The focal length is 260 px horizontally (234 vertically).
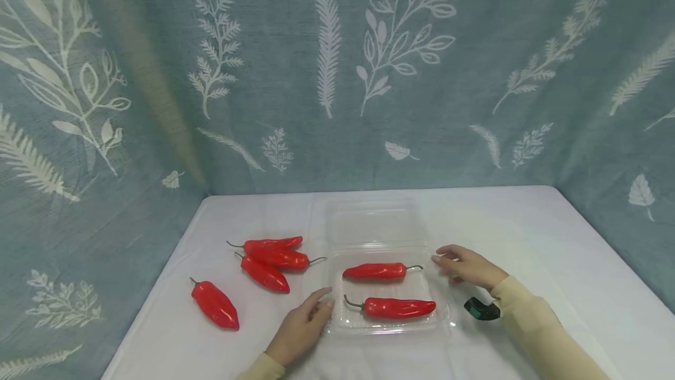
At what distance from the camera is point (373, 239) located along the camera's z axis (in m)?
0.591

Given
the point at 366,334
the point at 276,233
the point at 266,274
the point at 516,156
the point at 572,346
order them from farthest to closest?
1. the point at 516,156
2. the point at 276,233
3. the point at 266,274
4. the point at 366,334
5. the point at 572,346

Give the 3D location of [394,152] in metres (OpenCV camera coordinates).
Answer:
(0.114, -0.101, 0.654)

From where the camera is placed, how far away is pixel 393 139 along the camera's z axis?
62.6 centimetres

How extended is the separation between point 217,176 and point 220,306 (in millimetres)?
375

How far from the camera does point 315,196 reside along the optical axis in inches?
28.18

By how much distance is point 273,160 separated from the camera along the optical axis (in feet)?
2.148

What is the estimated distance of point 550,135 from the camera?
62.4 cm

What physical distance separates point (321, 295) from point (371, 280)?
11.5 centimetres

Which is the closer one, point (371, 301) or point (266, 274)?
point (371, 301)

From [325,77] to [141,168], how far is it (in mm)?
390

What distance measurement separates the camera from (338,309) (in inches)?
19.36

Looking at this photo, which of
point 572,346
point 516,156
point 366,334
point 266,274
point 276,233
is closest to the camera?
point 572,346

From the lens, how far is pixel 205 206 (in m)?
0.703

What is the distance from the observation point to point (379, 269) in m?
0.536

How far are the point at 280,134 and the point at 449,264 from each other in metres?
0.466

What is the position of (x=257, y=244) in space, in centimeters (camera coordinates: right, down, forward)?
(-19.9, 13.3, 56.4)

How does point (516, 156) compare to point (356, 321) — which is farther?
point (516, 156)

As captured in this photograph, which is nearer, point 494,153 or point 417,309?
point 417,309

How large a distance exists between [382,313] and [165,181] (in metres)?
0.520

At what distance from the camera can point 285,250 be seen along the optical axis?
556mm

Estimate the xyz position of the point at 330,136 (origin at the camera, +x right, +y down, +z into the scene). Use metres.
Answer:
(-0.043, -0.137, 0.613)

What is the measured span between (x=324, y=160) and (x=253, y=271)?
0.325 metres
